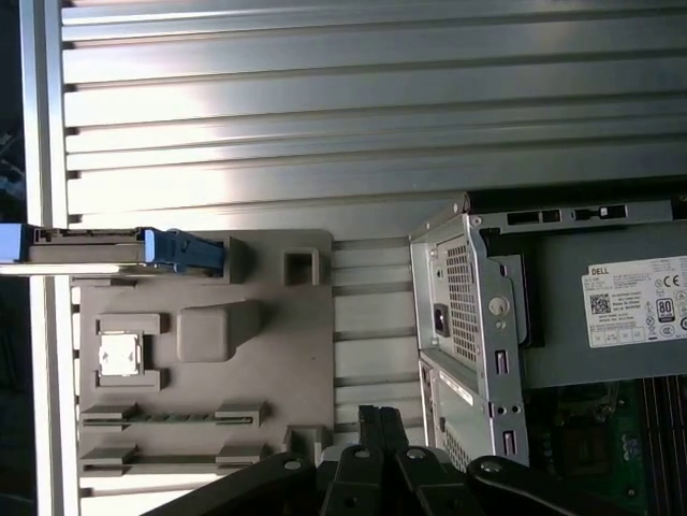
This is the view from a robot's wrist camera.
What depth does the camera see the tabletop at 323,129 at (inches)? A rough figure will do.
15 inches.

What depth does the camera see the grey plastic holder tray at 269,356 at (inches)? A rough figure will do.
14 inches.

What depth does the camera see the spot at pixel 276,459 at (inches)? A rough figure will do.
4 inches.

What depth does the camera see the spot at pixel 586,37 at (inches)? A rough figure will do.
15 inches.

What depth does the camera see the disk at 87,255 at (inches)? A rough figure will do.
9 inches.

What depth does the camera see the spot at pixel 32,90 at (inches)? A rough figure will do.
15 inches.

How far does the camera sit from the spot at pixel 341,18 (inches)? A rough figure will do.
15 inches.

